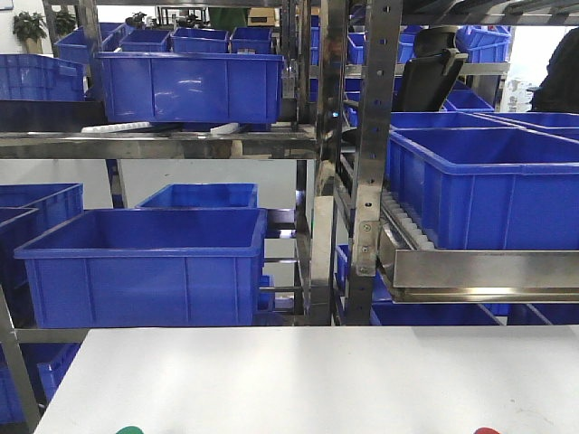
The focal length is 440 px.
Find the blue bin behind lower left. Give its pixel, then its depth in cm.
(196, 194), 161.5 cm
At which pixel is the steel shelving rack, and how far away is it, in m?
(406, 274), 0.770 m
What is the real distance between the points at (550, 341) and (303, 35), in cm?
104.5
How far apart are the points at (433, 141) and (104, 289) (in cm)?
86.5
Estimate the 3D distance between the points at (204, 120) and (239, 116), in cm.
9.3
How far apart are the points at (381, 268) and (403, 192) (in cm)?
22.9
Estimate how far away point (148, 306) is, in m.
0.910
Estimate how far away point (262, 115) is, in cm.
116.5
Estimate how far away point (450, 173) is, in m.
0.726
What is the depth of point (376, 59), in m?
0.750
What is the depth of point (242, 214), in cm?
118.5
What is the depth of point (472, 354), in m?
0.785
